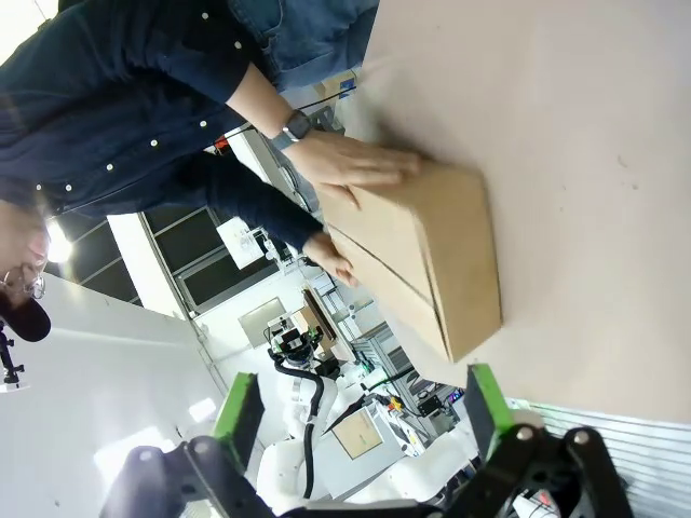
Which is farther from the spot the photo was taken from, pixel (503, 410) or pixel (219, 71)?
pixel (219, 71)
Is pixel (637, 157) nearer the camera than pixel (423, 269) is? (yes/no)
yes
I'm trying to tell which is farther from the camera, pixel (578, 168) or pixel (220, 268).
pixel (220, 268)
What depth does the camera see pixel (240, 331) at?
about 533.2 cm
What is the direct line distance between pixel (503, 410) and pixel (220, 268)?
about 565.1 cm
